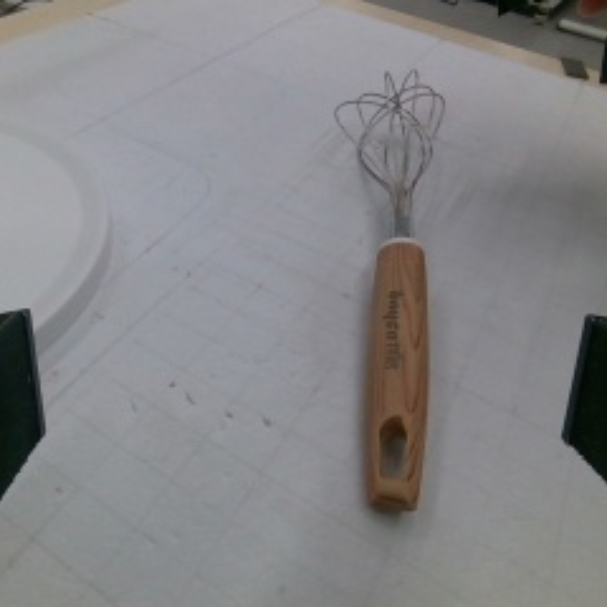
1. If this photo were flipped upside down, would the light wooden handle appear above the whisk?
yes
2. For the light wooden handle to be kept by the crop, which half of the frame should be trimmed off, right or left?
left
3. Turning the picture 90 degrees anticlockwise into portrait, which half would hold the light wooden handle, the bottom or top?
top
